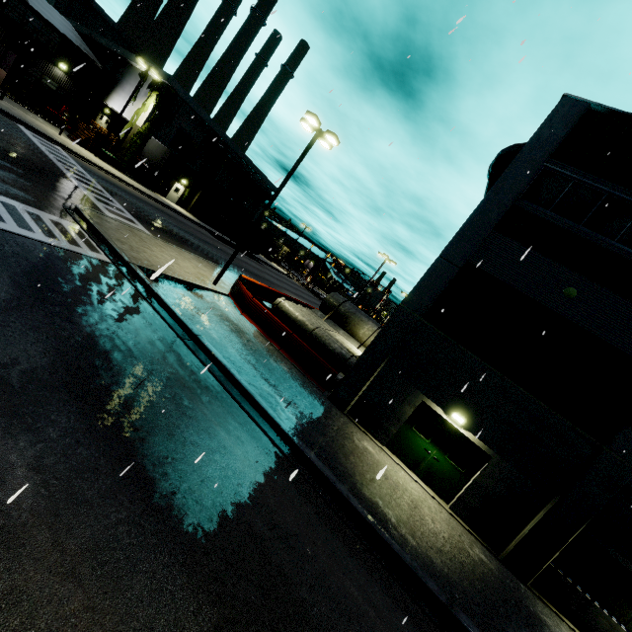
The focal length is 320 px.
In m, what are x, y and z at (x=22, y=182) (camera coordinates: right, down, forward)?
(-11.96, -5.45, 12.86)

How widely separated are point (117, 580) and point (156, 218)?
25949mm

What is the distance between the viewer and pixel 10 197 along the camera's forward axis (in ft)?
35.6

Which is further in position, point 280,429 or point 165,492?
point 280,429

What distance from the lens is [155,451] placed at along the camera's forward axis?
562cm

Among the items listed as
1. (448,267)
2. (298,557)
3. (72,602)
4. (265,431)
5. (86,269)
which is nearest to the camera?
(72,602)

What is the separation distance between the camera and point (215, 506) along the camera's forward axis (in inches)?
215

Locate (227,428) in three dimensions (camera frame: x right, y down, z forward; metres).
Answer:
(-2.12, 2.68, 7.56)

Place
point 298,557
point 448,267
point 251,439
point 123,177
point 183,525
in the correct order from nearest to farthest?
point 183,525
point 298,557
point 251,439
point 448,267
point 123,177

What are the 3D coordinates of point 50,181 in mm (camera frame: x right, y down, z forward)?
(-12999, -6608, 15492)

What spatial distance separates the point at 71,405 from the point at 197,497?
2.64m

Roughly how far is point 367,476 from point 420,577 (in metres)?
3.56

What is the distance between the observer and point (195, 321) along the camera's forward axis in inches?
492

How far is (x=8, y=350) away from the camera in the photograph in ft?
17.9

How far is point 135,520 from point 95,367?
338cm

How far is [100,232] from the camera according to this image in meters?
12.8

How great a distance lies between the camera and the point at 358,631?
16.9 ft

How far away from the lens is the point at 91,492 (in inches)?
171

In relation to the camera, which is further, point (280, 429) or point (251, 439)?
point (280, 429)

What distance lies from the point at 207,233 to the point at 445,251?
32.2m

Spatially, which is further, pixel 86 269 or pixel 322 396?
pixel 322 396

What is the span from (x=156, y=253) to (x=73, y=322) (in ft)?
30.0

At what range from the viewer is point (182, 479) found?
5477 millimetres
